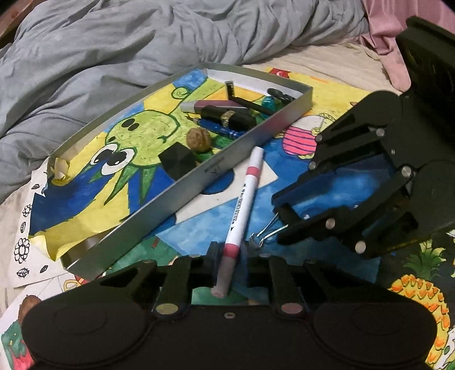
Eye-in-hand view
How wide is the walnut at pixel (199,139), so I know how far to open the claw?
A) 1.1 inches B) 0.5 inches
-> A)
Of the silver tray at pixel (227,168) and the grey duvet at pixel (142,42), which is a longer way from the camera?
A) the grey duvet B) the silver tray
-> A)
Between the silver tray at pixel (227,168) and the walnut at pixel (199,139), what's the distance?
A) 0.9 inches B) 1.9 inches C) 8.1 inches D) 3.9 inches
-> B)
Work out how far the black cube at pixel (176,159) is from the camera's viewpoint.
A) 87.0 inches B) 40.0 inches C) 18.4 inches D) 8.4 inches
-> D)
